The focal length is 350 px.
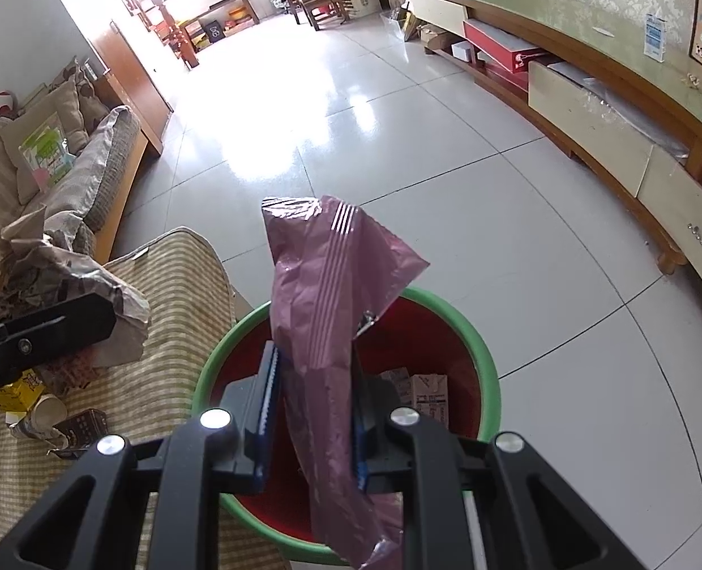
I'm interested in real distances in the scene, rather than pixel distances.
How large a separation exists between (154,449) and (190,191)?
143.4 cm

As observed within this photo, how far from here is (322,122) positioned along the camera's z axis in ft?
4.298

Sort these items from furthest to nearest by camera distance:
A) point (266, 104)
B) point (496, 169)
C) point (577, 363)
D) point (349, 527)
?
point (266, 104) > point (496, 169) > point (577, 363) > point (349, 527)

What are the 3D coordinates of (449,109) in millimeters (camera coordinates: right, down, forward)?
(382, -637, 1140)

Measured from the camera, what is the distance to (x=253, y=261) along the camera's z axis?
96.8cm

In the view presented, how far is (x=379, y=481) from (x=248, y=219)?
3.601 ft

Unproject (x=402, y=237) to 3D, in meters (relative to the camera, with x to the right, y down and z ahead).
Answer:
(0.133, -0.121, 0.881)

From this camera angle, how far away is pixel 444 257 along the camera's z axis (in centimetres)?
81.4

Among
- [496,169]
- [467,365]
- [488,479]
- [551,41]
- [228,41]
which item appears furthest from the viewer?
[228,41]

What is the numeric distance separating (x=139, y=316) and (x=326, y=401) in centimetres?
9.3

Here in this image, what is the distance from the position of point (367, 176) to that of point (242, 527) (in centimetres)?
98.6

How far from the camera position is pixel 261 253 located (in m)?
0.978

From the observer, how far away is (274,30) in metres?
2.681

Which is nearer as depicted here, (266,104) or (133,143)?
(133,143)

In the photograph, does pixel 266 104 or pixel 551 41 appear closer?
pixel 551 41

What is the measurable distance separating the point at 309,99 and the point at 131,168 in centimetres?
89.7

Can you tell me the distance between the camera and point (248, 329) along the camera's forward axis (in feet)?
1.019

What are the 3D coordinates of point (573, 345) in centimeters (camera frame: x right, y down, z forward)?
(46.7, 13.2, 61.3)

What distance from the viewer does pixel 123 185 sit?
3.828ft

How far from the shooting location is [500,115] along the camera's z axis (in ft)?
3.472

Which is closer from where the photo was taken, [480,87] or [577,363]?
[577,363]

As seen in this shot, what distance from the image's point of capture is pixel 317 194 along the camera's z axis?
3.474ft

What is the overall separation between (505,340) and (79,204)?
1262 millimetres
